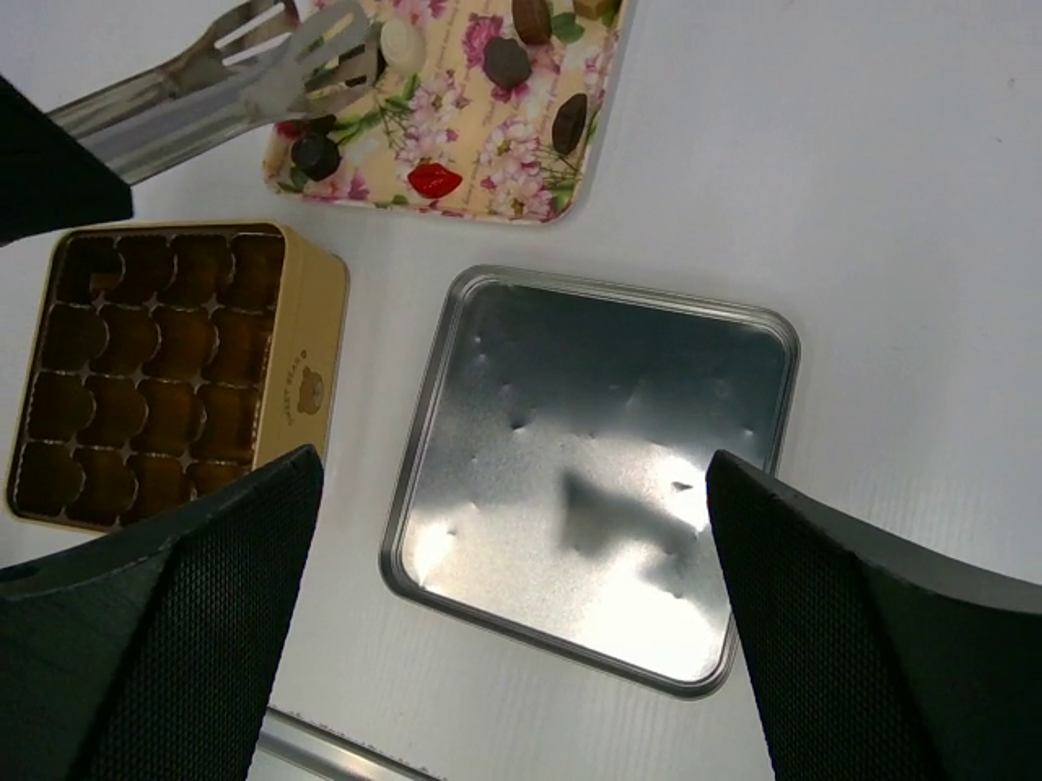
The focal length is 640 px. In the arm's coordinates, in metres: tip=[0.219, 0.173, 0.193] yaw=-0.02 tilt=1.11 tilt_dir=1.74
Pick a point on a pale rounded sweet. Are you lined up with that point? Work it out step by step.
Pale rounded sweet: at (399, 36)
Where the gripper would land if it went straight down: (639, 494)
Error right in the picture: about -0.134 m
Error up in the picture: about 0.275 m
Picture right, in the arm's axes = (cos(yaw), sin(yaw)) = (cos(-0.02), sin(-0.02)) = (1.000, -0.020)
Picture up, in the arm's axes = (-sin(yaw), cos(yaw)) = (0.020, 1.000)
Move = error right * picture right + error up * picture up = -0.134 * (1.000, -0.020) + 0.275 * (0.020, 1.000) = (-0.129, 0.278) m
Goal = tip + move = (0.219, 0.173) + (-0.129, 0.278) = (0.090, 0.451) m
Length of the move = sqrt((-0.129)^2 + 0.278^2) = 0.306 m
Lined up (within 0.02 m)? 0.306 >= 0.02, so no
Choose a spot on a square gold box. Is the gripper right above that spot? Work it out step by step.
Square gold box: at (319, 326)
Where the gripper would land if it went straight down: (639, 494)
Error right in the picture: about -0.174 m
Error up in the picture: about 0.094 m
Picture right, in the arm's axes = (cos(yaw), sin(yaw)) = (cos(-0.02), sin(-0.02)) = (1.000, -0.020)
Picture up, in the arm's axes = (-sin(yaw), cos(yaw)) = (0.020, 1.000)
Move = error right * picture right + error up * picture up = -0.174 * (1.000, -0.020) + 0.094 * (0.020, 1.000) = (-0.172, 0.097) m
Goal = tip + move = (0.219, 0.173) + (-0.172, 0.097) = (0.047, 0.270) m
Length of the move = sqrt((-0.172)^2 + 0.097^2) = 0.197 m
Lined up (within 0.02 m)? 0.197 >= 0.02, so no
